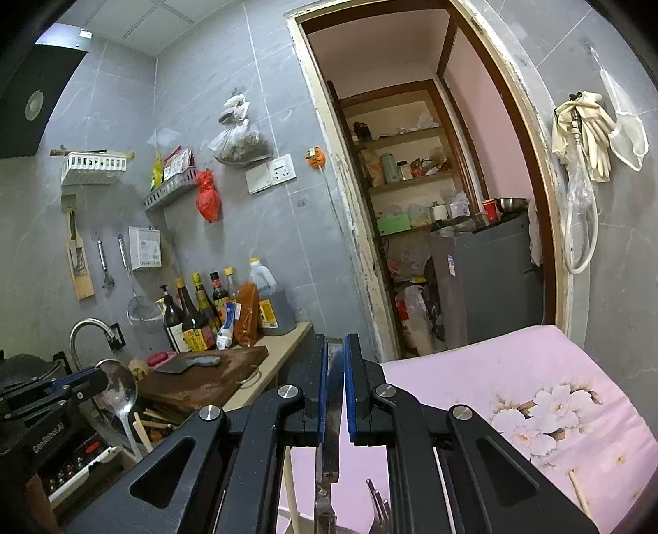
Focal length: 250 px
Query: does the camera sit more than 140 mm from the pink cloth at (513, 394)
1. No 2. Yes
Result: 2. Yes
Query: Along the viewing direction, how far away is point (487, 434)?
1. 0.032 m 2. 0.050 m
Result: 2. 0.050 m
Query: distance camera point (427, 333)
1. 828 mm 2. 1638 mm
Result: 2. 1638 mm
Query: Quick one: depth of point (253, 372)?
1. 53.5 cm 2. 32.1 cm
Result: 1. 53.5 cm
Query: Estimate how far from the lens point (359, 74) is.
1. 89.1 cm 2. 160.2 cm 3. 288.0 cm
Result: 2. 160.2 cm
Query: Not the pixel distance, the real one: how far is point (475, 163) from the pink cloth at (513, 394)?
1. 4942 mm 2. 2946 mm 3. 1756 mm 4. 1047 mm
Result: 3. 1756 mm
